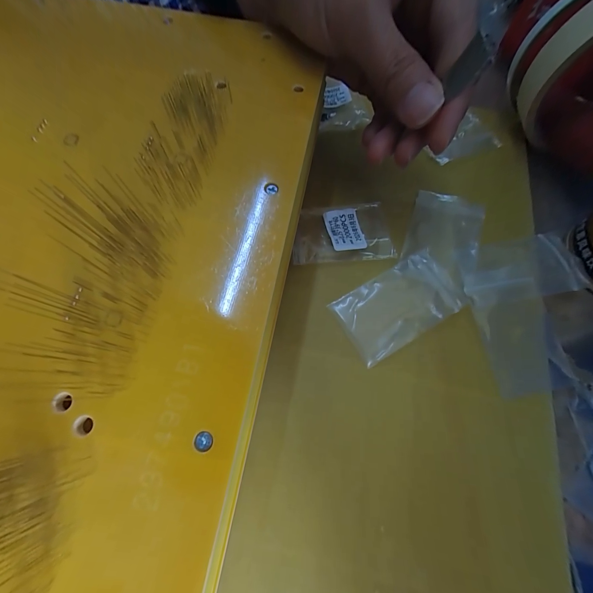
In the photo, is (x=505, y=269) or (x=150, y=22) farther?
(x=150, y=22)

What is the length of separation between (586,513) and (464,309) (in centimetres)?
9.9

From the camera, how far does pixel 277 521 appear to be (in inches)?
4.50

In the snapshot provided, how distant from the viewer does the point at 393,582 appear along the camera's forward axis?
107 mm

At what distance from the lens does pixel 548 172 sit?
0.200 m

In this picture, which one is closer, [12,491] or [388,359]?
[12,491]

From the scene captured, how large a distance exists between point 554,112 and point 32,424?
0.333 meters

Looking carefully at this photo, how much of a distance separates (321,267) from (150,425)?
109 millimetres

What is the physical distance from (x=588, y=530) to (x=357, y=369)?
0.115 meters

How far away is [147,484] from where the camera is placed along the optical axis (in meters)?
0.079

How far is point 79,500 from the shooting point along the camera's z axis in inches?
3.02

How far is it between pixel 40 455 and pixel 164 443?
3.4cm

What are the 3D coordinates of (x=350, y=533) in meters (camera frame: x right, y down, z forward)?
(0.022, 0.096, 0.113)

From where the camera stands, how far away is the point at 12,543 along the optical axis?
7.4 cm

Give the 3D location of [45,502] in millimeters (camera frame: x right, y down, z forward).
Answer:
(-69, 57, 76)

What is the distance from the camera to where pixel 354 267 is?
0.156 m

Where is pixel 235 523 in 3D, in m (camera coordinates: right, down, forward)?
(-0.025, 0.093, 0.113)

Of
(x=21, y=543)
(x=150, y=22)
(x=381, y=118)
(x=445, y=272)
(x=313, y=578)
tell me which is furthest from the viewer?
(x=150, y=22)

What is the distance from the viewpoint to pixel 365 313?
147 millimetres

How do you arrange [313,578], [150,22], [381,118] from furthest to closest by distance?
[150,22]
[381,118]
[313,578]

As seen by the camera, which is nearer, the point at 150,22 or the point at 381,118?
the point at 381,118

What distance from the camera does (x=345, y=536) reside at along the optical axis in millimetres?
112
